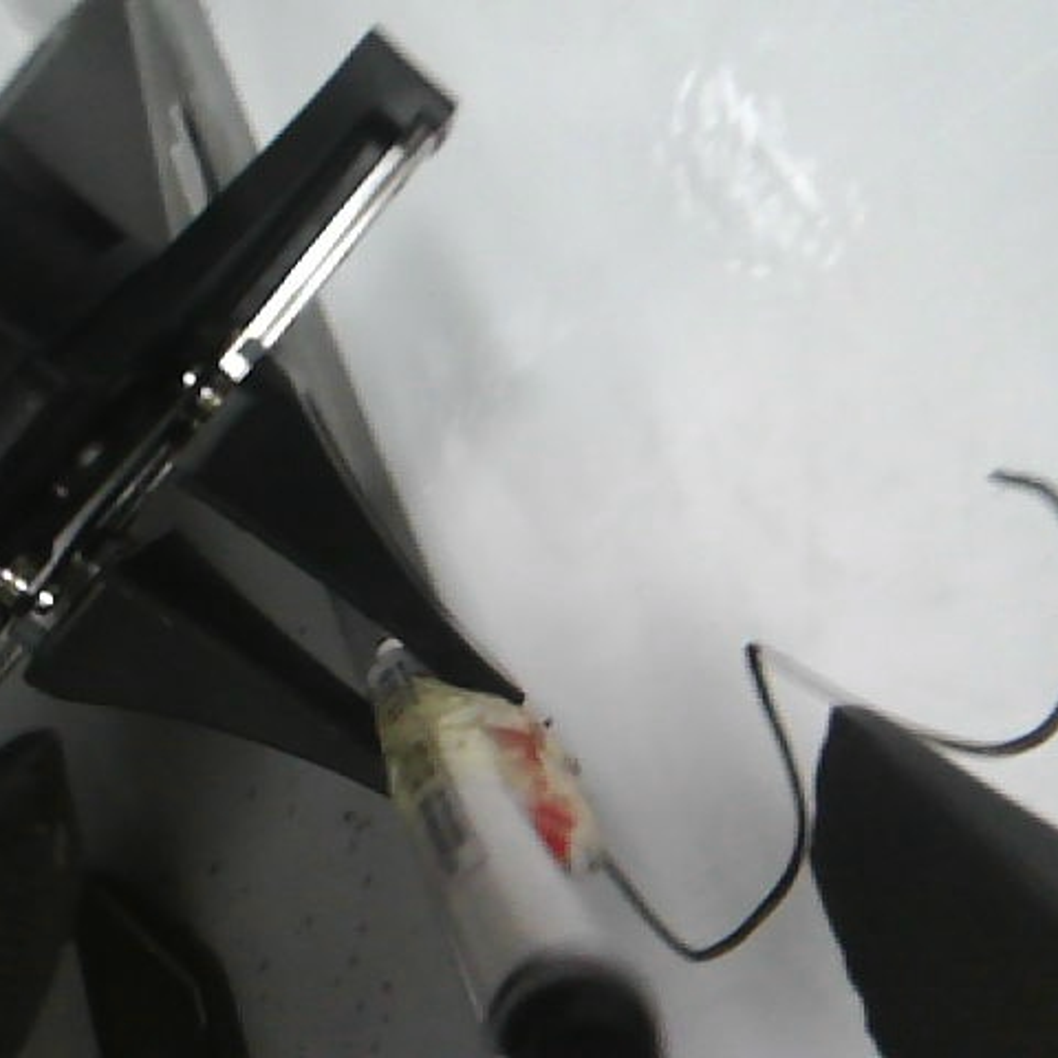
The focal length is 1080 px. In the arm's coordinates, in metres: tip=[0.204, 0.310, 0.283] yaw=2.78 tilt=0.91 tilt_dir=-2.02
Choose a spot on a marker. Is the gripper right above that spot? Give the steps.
Marker: pixel (497, 849)
Where the gripper would land: (446, 824)
Offset right in the picture: about 0.005 m
Offset up in the picture: about -0.005 m
Picture right, in the arm's axes = (cos(yaw), sin(yaw)) = (cos(2.78), sin(2.78)) = (-0.935, 0.354)
Picture up, in the arm's axes = (-sin(yaw), cos(yaw)) = (-0.354, -0.935)
Move = offset right * picture right + offset up * picture up = 0.005 * (-0.935, 0.354) + (-0.005) * (-0.354, -0.935) = (-0.003, 0.006) m
New position = tip + move = (0.204, 0.310) + (-0.003, 0.006) = (0.201, 0.316) m
Length of the move = sqrt((-0.003)^2 + 0.006^2) = 0.007 m
Lined up (within 0.02 m)? 0.007 < 0.02, so yes
